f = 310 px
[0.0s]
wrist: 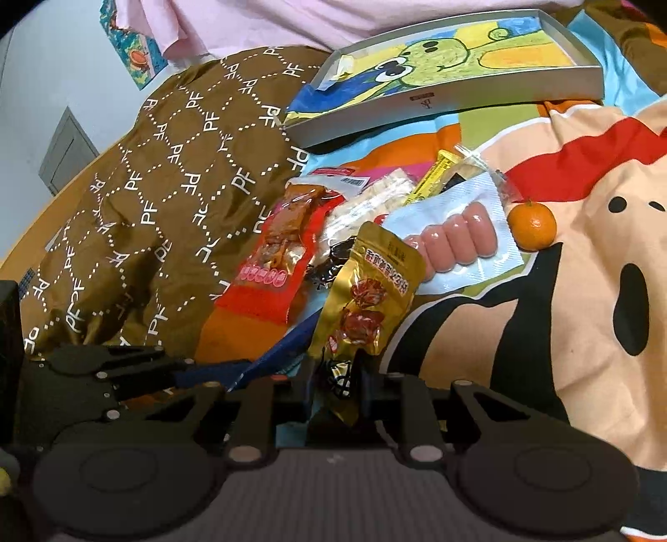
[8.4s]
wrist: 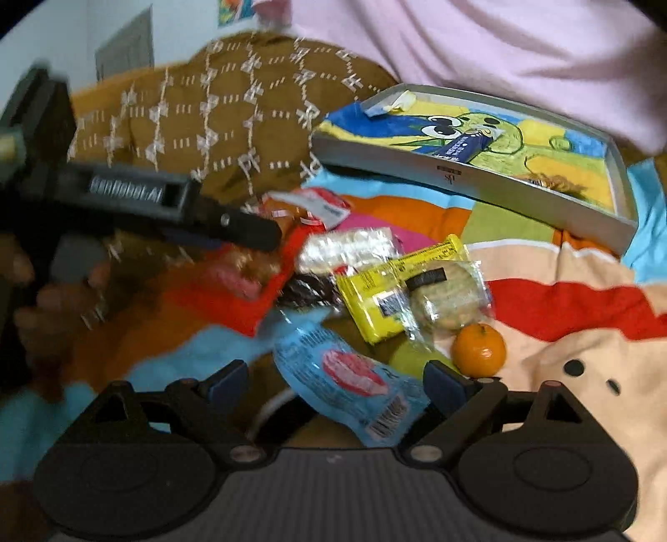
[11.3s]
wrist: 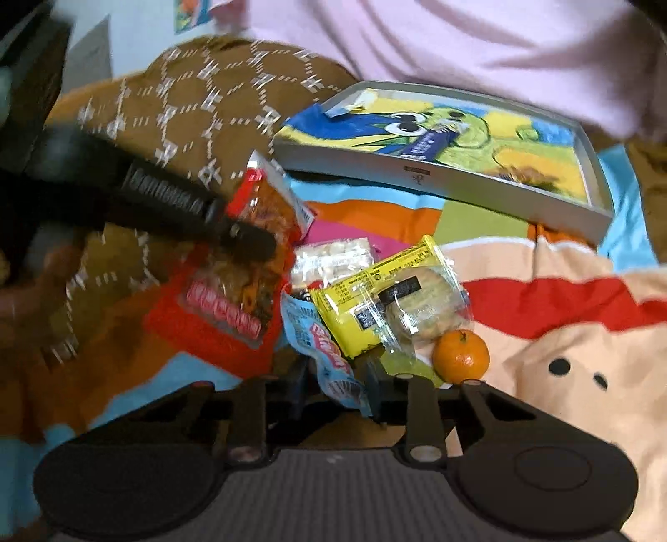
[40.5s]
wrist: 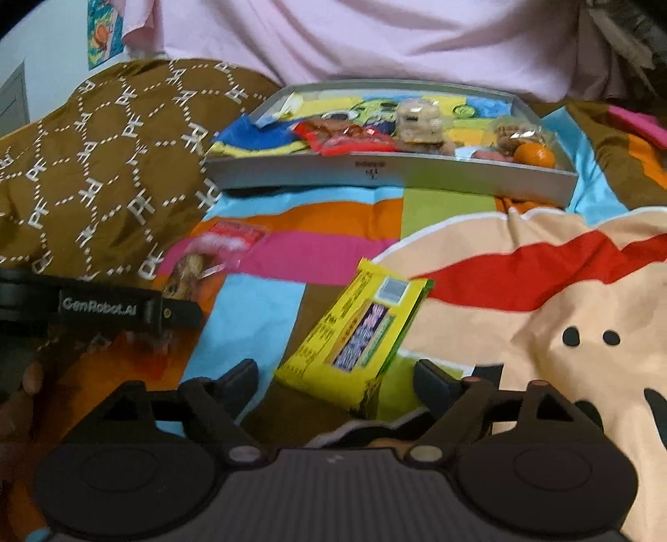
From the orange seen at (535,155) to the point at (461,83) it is 10.3 inches.
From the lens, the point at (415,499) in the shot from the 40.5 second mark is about 1.7 inches away.
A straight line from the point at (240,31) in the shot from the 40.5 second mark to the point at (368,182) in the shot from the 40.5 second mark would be 15.9 inches long.
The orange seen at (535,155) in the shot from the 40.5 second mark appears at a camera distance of 7.7 inches.
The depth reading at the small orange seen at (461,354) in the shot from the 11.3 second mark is 6.9 inches.
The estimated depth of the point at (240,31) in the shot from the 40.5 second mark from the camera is 14.3 inches.
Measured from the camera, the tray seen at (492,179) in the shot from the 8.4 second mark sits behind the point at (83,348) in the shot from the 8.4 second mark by 1.8 inches.
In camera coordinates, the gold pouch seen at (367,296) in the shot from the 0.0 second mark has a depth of 5.5 inches.
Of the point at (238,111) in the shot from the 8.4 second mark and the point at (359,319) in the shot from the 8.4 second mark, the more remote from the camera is the point at (238,111) in the shot from the 8.4 second mark.
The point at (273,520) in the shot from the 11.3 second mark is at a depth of 1.5 inches.
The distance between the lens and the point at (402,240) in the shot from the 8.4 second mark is 10.3 inches.
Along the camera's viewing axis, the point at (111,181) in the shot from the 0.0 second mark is 14.6 inches out.
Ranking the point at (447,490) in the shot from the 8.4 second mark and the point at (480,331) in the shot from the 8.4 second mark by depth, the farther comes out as the point at (480,331) in the shot from the 8.4 second mark.
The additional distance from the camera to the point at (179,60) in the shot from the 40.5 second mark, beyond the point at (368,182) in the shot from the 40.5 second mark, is 3.0 inches.
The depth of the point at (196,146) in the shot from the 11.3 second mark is 12.4 inches.
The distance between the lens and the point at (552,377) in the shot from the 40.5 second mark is 5.3 inches.
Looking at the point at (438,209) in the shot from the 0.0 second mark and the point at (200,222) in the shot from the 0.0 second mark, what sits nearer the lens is the point at (438,209) in the shot from the 0.0 second mark.
